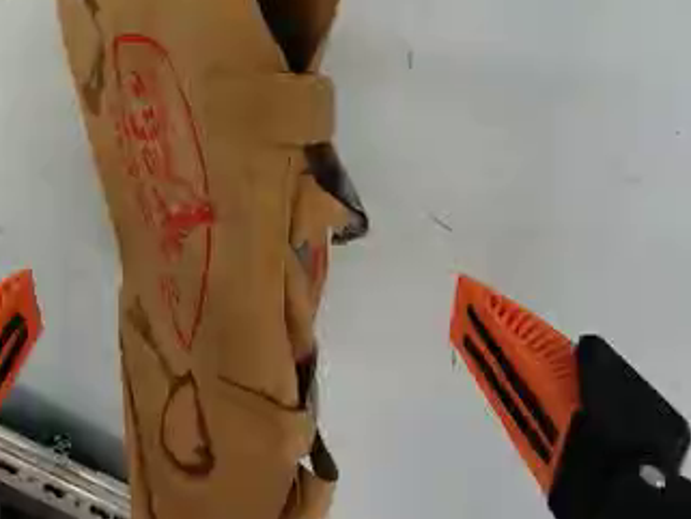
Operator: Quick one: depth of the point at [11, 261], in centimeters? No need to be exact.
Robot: 46 cm.
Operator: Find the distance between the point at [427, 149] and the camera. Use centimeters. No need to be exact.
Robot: Roughly 48 cm from the viewpoint.
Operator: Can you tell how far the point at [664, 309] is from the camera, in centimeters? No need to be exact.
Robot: Somewhere near 59 cm.
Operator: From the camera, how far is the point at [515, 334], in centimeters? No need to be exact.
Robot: The depth is 16 cm.
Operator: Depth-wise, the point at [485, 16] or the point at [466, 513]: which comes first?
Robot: The closer one is the point at [485, 16].
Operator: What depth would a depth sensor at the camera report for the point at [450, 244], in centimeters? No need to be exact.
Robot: The camera is 52 cm from the point at [450, 244].
